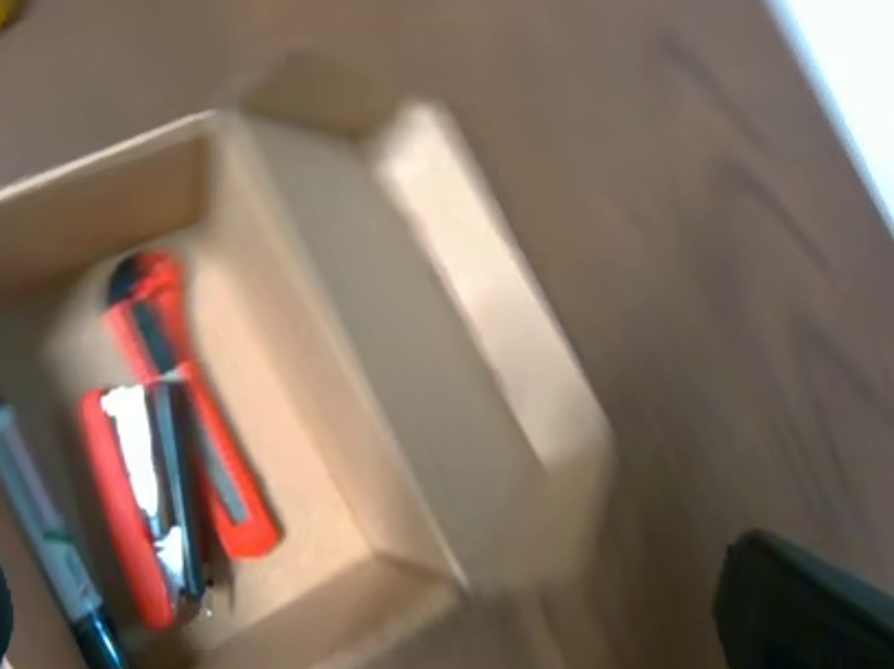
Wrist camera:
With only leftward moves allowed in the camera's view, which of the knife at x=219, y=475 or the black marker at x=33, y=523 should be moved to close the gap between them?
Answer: The knife.
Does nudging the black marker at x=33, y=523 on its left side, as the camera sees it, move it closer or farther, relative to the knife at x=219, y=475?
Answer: Closer.
